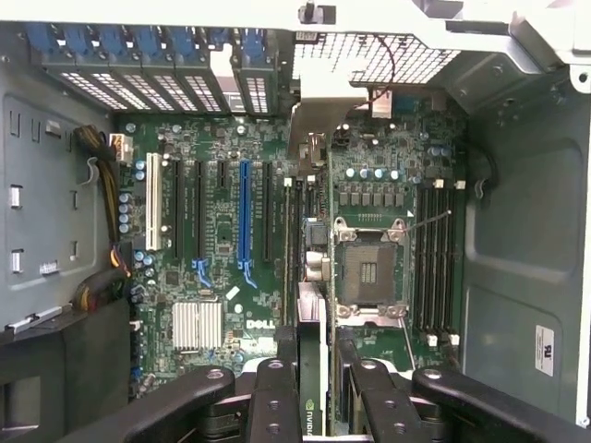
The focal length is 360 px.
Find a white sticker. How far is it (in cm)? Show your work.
Pixel: (545, 336)
Endpoints: (545, 328), (545, 373)
Span in the image = 373 - 328 = 45 px
True span ≈ 3.0 cm
Distance = focal length · true span / span in the image = 360 · 3.0 / 45 = 24.0 cm
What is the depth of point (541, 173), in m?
0.241
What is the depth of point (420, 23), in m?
0.192
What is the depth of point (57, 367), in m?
0.218
